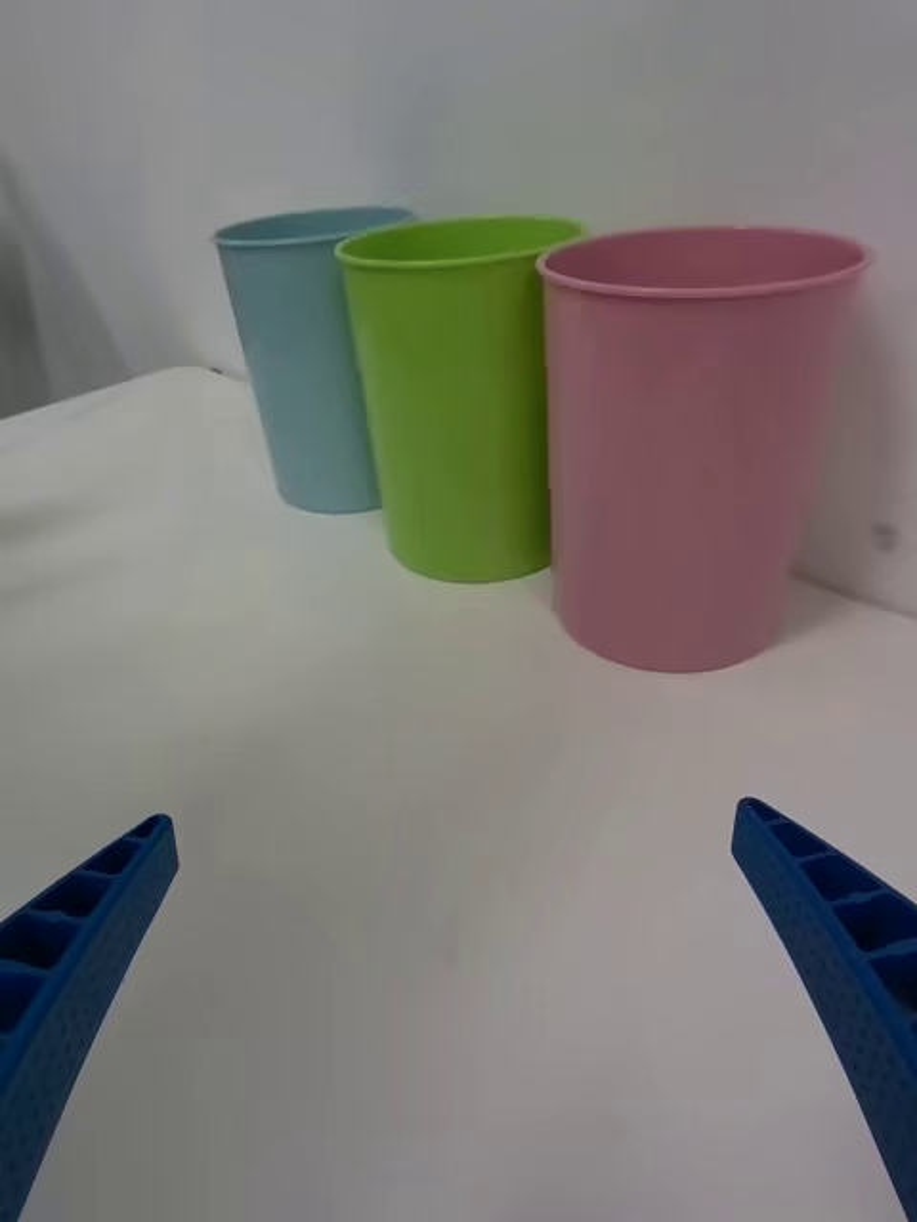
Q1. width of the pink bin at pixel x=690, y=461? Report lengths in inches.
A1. 5.9

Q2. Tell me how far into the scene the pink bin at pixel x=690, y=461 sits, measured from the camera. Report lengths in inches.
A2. 14.8

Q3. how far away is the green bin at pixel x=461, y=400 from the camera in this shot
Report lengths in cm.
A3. 47.1

